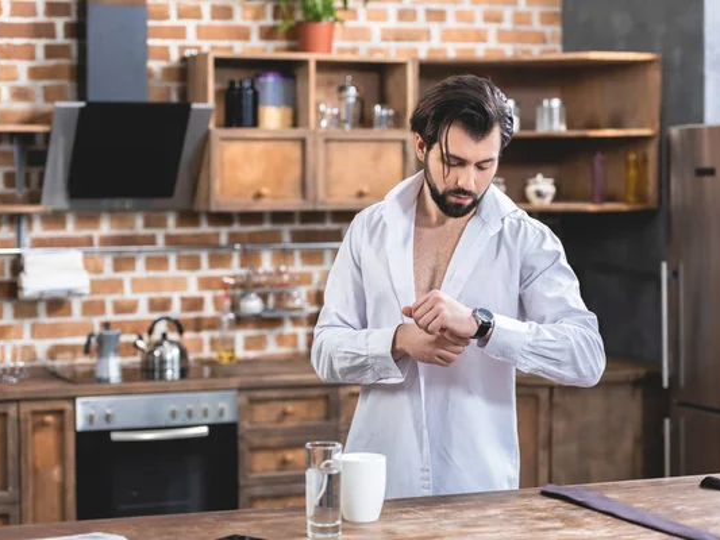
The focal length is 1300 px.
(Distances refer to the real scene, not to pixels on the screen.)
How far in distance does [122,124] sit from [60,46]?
0.53 metres

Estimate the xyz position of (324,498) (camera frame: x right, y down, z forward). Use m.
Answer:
(-0.06, 0.41, 2.32)

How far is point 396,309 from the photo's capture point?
9.83 feet

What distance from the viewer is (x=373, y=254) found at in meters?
3.03

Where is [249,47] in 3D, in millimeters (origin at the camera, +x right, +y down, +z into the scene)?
(-465, -934, 5486)

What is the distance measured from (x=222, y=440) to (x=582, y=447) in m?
1.45

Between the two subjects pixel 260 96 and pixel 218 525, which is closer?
pixel 218 525

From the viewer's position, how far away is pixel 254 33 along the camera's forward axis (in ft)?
18.0

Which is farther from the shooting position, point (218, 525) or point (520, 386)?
point (520, 386)

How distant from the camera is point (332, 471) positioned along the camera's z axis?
90.9 inches

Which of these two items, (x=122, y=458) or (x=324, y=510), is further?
(x=122, y=458)

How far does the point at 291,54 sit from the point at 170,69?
554 millimetres

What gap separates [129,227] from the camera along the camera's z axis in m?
5.38

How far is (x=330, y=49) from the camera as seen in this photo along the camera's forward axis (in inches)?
211

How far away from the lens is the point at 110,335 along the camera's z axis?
4.92m

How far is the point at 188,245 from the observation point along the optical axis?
215 inches

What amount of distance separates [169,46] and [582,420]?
7.46ft

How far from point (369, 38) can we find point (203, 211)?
1084 millimetres

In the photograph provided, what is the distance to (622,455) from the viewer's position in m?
5.26

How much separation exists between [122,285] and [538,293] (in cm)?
276

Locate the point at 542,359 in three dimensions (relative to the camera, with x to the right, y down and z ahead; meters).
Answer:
(0.39, 0.19, 2.80)
